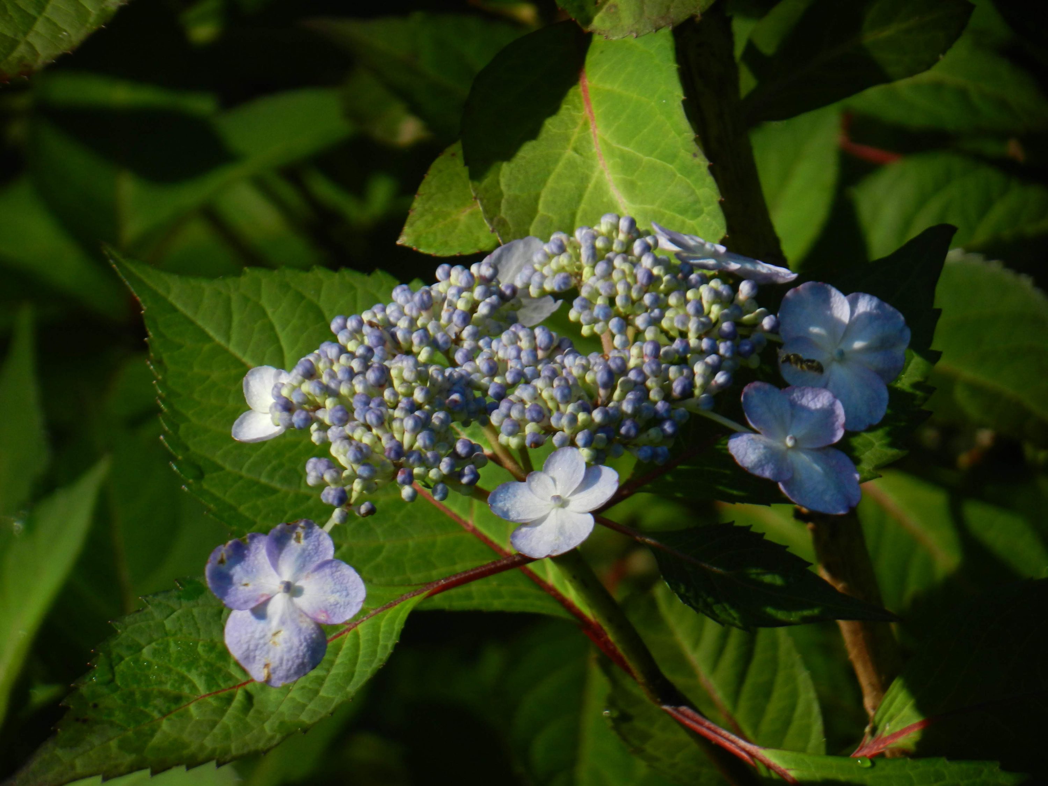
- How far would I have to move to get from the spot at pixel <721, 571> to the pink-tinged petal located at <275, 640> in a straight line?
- Around 7.6 centimeters.
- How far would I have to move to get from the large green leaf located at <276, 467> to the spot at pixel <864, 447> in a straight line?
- Around 11.3 centimeters.
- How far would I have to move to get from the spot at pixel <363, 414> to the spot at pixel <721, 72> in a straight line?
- Around 10.0 centimeters.
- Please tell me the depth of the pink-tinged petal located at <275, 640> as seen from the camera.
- Around 21.6 centimeters.
